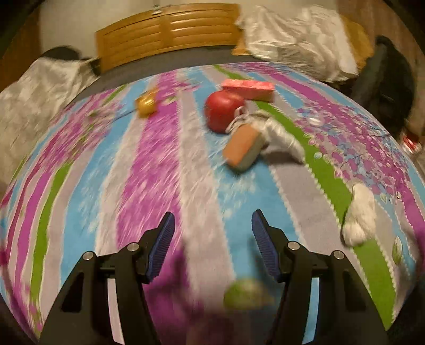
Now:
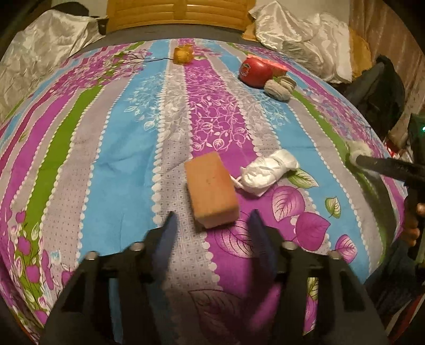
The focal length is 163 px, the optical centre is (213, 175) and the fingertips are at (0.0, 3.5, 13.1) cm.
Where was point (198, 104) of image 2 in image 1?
[130, 199]
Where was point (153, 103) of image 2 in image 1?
[97, 197]
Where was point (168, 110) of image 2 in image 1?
[105, 209]
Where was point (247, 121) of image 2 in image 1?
[184, 216]
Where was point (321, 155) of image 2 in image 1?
[303, 237]
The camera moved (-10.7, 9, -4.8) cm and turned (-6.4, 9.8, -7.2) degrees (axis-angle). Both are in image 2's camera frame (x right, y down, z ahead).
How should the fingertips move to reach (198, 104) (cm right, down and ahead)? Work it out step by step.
Match in image 1: (130, 199)
Lens distortion: large, but it mostly cancels out here
Without the rotation = (130, 199) rotated by (6.4, -9.8, 7.2) degrees = (90, 169)
Shift in x = 90 - 198 = -108 px
Pixels from centre = 90 - 213 = -123 px
Depth = (focal length × move right - pixels from centre × move ahead) / shift = (163 × (-10.7) - (-123) × (-4.8)) / (-108) = (-1744.1 - 590.4) / (-108) = -2334.5 / (-108) = 21.6 cm
Right of the camera ≈ -2.1 cm
Down from the camera ≈ -10.1 cm
Offset = (right, down, depth) - fingertips = (-2.1, -10.1, 21.6) - (0.0, 3.5, 13.1) = (-2.1, -13.6, 8.5) cm
Is that point where the fingertips would close? no
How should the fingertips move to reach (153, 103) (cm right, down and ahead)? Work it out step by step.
Match in image 1: (97, 197)
Lens distortion: too large to triangulate
Estimated depth ≈ 20.3 cm
Right of the camera ≈ -8.5 cm
Down from the camera ≈ -10.1 cm
Offset = (right, down, depth) - fingertips = (-8.5, -10.1, 20.3) - (0.0, 3.5, 13.1) = (-8.5, -13.6, 7.2) cm
Is that point where the fingertips would close? no
